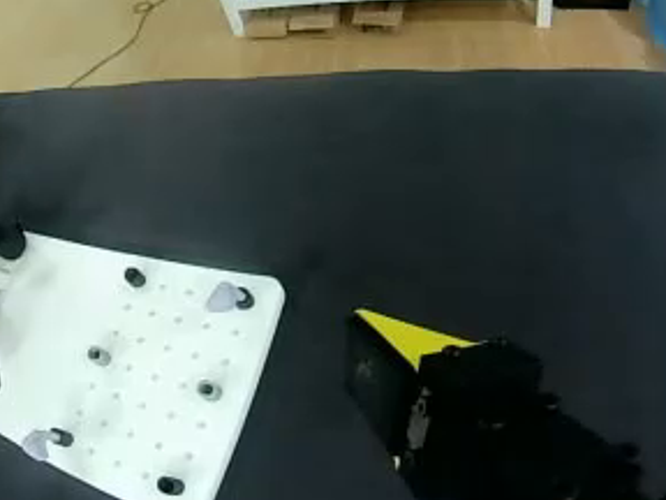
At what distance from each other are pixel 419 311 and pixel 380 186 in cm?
9.4

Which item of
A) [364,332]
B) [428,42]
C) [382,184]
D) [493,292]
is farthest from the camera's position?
[428,42]

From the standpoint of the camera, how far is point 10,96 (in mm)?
477

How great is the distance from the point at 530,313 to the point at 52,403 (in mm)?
299

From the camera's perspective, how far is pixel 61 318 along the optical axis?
1.004 feet

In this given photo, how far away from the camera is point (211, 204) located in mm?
345

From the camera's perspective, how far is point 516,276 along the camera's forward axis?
28.3 cm

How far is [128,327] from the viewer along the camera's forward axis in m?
0.297

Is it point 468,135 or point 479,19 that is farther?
point 479,19

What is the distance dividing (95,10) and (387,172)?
237.4 cm

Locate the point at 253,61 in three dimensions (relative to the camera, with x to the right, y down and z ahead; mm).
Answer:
(-264, -654, 1599)

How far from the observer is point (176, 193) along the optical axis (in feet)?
1.166

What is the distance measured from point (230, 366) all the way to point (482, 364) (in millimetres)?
215

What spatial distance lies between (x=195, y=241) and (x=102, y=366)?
108 millimetres

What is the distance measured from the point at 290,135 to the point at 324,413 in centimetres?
20.9

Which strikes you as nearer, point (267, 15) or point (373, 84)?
point (373, 84)

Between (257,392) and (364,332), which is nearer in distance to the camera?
(364,332)

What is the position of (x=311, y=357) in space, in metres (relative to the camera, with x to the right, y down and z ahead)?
(-0.010, 0.062, 0.279)

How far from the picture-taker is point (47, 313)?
0.309 m

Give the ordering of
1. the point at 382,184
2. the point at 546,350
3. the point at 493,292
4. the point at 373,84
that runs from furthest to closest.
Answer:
1. the point at 373,84
2. the point at 382,184
3. the point at 493,292
4. the point at 546,350

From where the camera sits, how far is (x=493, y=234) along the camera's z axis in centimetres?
30.0

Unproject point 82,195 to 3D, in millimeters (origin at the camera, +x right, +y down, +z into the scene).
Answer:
(-209, -42, 370)

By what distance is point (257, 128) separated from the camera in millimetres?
377
